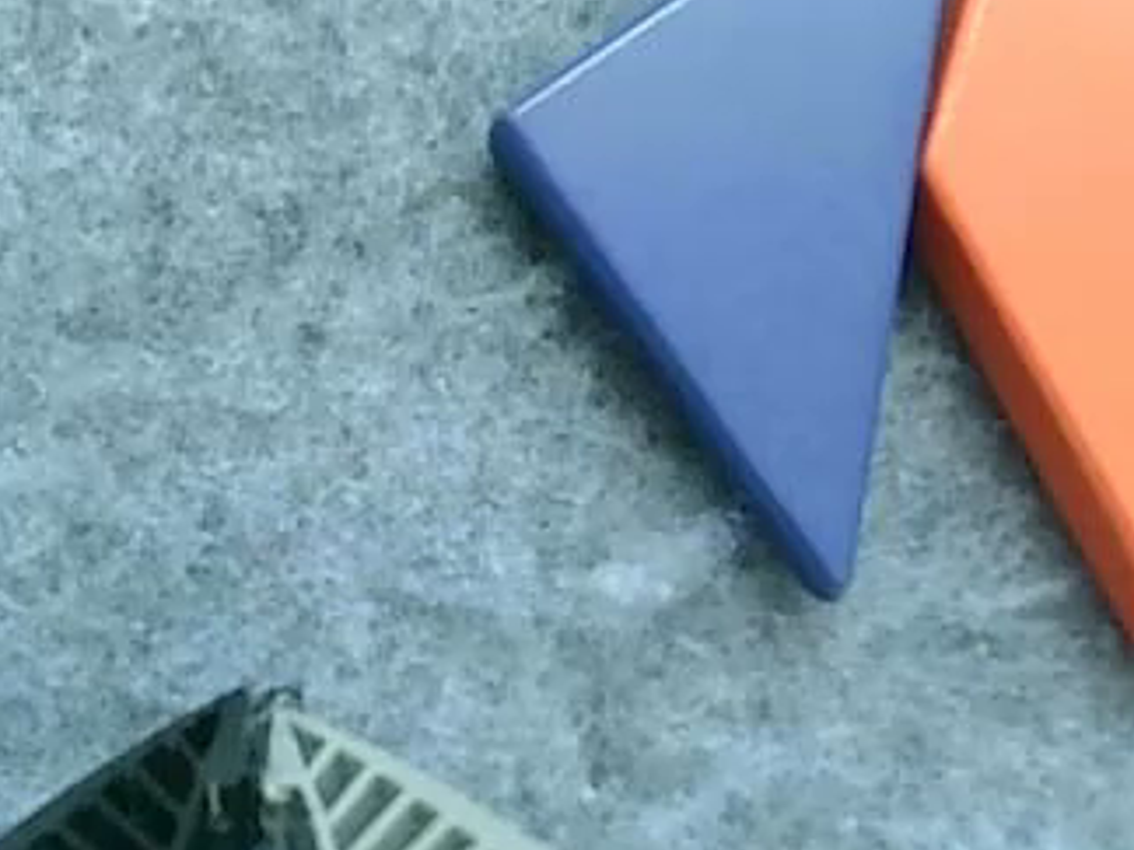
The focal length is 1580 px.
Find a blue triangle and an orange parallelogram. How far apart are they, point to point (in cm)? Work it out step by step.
Blue triangle: pixel (722, 162), depth: about 12.5 cm
Orange parallelogram: pixel (1118, 267), depth: about 12.7 cm
Gap across the image: about 3.3 cm
Depth gap = 12.7 - 12.5 = 0.2 cm
Total distance = sqrt(gap across the image^2 + depth gap^2) = sqrt(3.3^2 + 0.2^2) = 3.3 cm
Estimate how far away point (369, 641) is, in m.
0.132
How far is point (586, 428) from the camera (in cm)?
13.3
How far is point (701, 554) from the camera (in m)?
0.133
